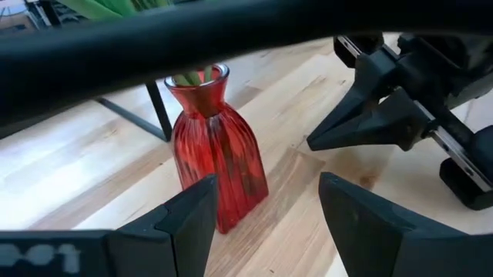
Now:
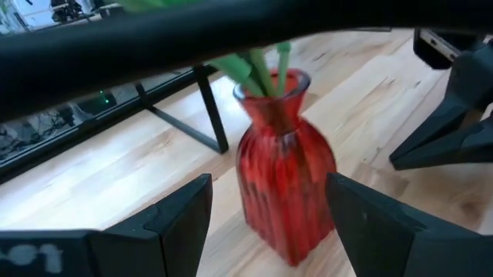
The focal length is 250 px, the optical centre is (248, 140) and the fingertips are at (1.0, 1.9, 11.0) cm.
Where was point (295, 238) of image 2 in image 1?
[224, 208]
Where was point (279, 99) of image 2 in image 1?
[201, 86]
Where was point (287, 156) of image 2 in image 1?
[212, 138]
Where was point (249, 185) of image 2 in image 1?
[183, 164]
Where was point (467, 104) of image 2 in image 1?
[363, 96]
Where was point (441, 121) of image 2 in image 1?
[344, 109]
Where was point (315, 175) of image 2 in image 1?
[237, 154]
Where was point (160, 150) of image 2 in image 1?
[107, 138]
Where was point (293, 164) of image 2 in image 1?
[218, 144]
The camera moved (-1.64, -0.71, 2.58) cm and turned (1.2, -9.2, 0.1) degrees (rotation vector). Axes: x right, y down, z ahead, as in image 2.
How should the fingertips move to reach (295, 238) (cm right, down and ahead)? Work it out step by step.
Same point in image 1: (224, 208)
Lens distortion: small
With the camera's turn undone = (224, 208) rotated by (-1.2, 9.2, -0.1) degrees = (264, 213)
Parallax in x = 264 - 295 = -31 px
Pixels from centre = 264 - 248 = 16 px
Depth = (focal length * move right - pixels from centre * move ahead) / parallax = (250 * (-1.64) - 16 * 2.58) / (-31) = (-410 - 41.28) / (-31) = -451.28 / (-31) = 14.6 cm
Right of the camera = (x - centre x) * depth / focal length = (295 - 248) * 14.6 / 250 = 2.7 cm
Down from the camera = (y - centre y) * depth / focal length = (238 - 140) * 14.6 / 250 = 5.7 cm
From the fingertips = (right, down, depth) - fingertips = (2.7, 5.7, 14.6) - (1.0, 1.9, 11.0) = (1.7, 3.8, 3.6) cm
Would the fingertips close on that exact spot? no
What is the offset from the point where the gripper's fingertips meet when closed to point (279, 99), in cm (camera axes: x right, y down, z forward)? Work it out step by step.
Same point in image 1: (201, 86)
Lens distortion: small
With the camera's turn undone = (201, 86) rotated by (-1.2, 9.2, -0.1) degrees = (242, 92)
Parallax in x = 242 - 279 = -37 px
Pixels from centre = 242 - 248 = -6 px
Depth = (focal length * move right - pixels from centre * move ahead) / parallax = (250 * (-1.64) - (-6) * 2.58) / (-37) = (-410 - (-15.48)) / (-37) = -394.52 / (-37) = 10.7 cm
Right of the camera = (x - centre x) * depth / focal length = (279 - 248) * 10.7 / 250 = 1.3 cm
Down from the camera = (y - centre y) * depth / focal length = (99 - 140) * 10.7 / 250 = -1.8 cm
From the fingertips = (right, down, depth) - fingertips = (1.3, -1.8, 10.7) - (1.0, 1.9, 11.0) = (0.3, -3.7, -0.3) cm
Would the fingertips close on that exact spot? no
